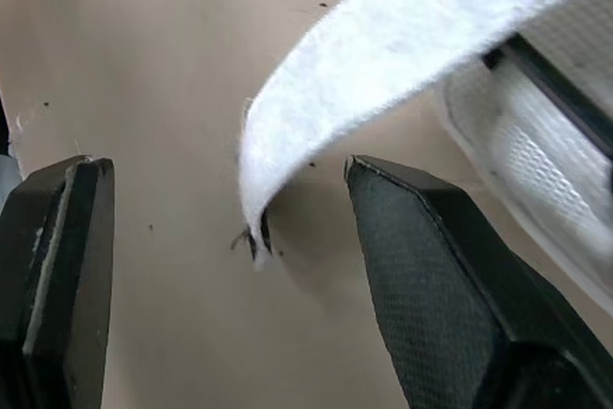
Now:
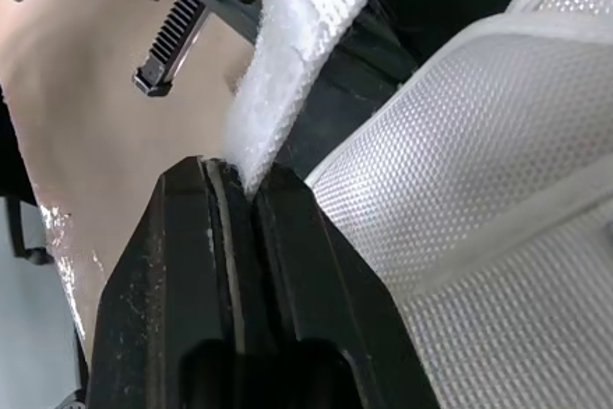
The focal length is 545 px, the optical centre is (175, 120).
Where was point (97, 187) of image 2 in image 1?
[86, 71]
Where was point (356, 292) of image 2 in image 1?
on the gripper
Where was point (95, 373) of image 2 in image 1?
on the gripper
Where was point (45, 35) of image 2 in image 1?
out of view
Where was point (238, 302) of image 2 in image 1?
on the gripper
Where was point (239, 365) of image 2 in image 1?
on the gripper
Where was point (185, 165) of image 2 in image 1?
on the gripper
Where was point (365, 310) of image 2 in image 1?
on the gripper
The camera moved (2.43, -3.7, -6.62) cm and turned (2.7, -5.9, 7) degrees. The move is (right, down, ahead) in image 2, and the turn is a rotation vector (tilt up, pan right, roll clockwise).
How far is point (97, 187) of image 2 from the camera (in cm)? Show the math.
In image 1: (86, 71)
Lens distortion: small
Without the rotation = (86, 71) rotated by (-2.7, 5.9, -7) degrees = (139, 105)
Disparity in y = 105 - 187 = -82 px
Pixels from centre = 105 - 120 = -15 px
Depth = (focal length * move down - pixels from centre * move ahead) / disparity = (545 * (-3.7) - (-15) * (-6.62)) / (-82) = (-2016.5 - 99.3) / (-82) = -2115.8 / (-82) = 25.8 cm
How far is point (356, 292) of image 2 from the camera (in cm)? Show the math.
In image 1: it moves with the camera, so can't triangulate
Estimated depth: about 6.2 cm
